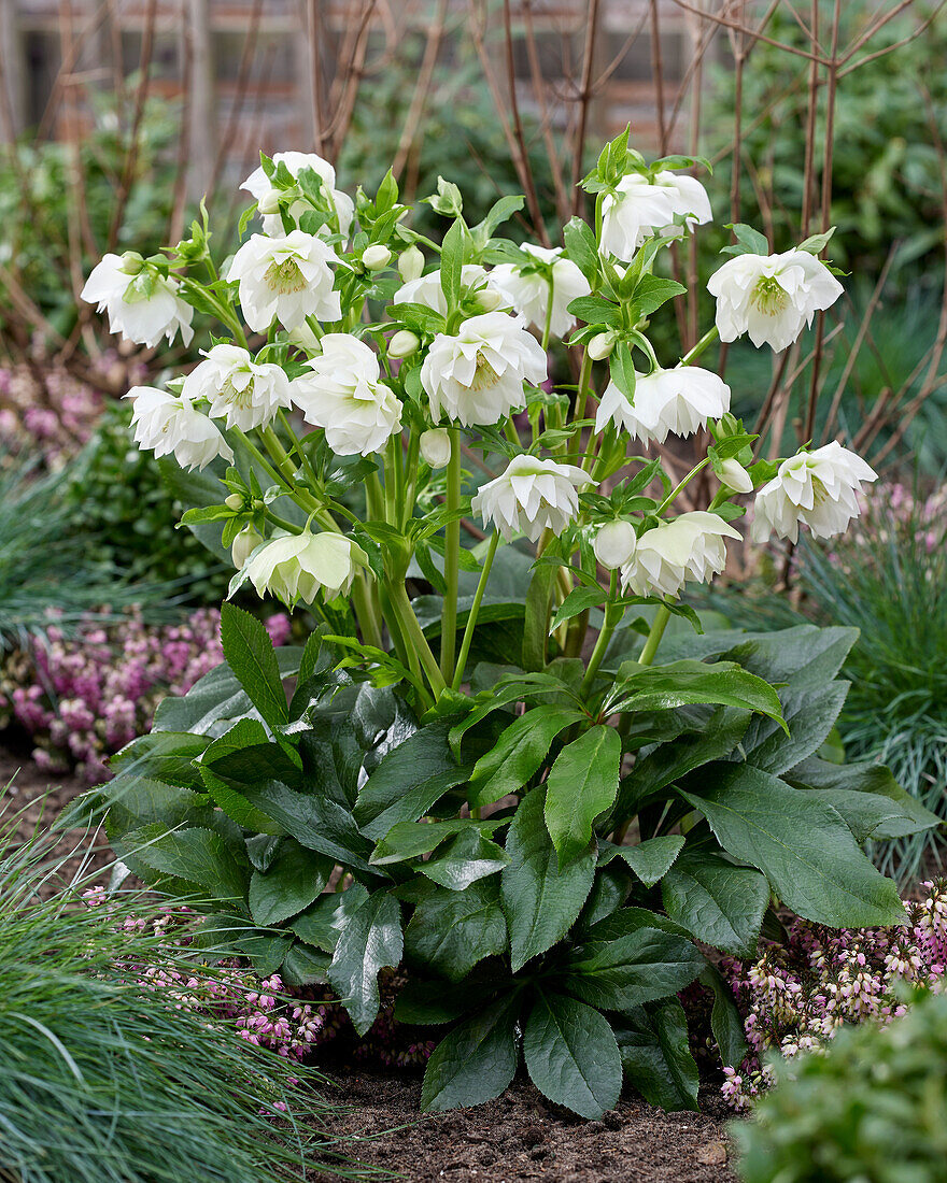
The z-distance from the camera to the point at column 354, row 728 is 87.4 centimetres.
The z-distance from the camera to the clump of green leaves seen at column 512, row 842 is 79.7 centimetres.
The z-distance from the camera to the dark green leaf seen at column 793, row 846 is 78.8 centimetres.
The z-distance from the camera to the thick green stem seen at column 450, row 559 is 83.7 centimetres.
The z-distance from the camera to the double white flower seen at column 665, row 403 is 73.7 centimetres.
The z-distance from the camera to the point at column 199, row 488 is 91.4 centimetres.
